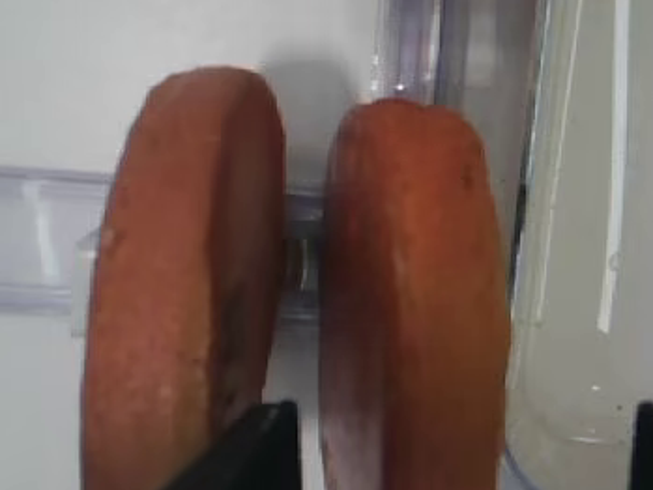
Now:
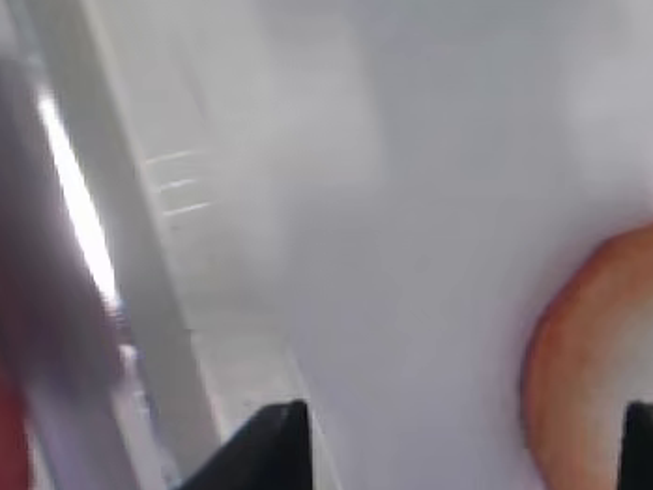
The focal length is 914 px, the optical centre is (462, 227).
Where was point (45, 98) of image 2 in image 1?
out of view
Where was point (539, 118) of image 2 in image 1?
out of view
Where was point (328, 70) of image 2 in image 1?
out of view
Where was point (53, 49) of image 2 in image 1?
out of view
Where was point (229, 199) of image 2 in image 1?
out of view
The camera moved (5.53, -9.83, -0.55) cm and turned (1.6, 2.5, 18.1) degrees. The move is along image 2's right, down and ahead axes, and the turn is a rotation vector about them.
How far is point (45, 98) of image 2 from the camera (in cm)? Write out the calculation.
Match in image 1: out of view, so can't triangulate
Estimated depth ≈ 20.7 cm
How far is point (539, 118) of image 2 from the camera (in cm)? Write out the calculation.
Match in image 1: out of view, so can't triangulate
Estimated depth ≈ 22.6 cm
